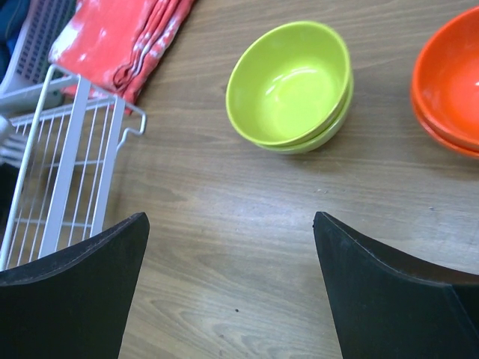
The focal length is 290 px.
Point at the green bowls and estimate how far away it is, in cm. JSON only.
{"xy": [288, 81], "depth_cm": 29.4}
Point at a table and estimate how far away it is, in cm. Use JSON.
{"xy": [224, 299], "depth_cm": 31.2}
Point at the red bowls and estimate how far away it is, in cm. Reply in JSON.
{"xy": [452, 81], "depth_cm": 22.7}
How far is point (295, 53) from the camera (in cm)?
28.0
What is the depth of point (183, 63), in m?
0.423
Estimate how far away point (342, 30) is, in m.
0.323
